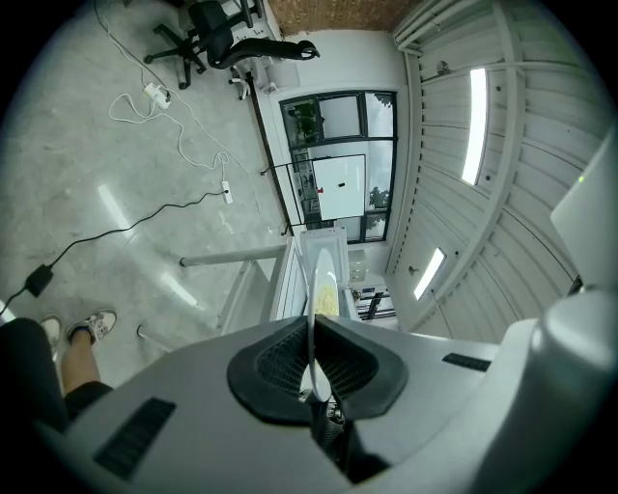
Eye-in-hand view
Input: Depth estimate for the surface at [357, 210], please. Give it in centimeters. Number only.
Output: 279.5
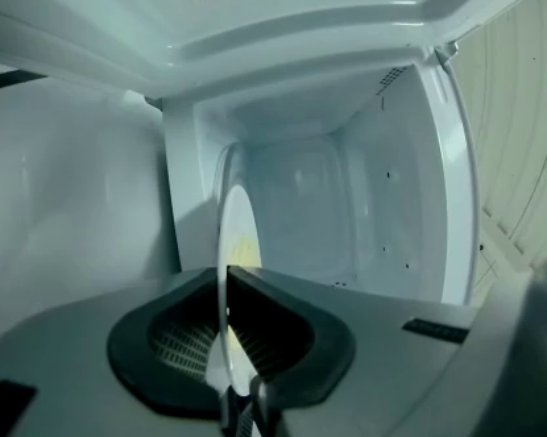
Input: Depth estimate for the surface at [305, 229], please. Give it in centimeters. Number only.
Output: 40.6
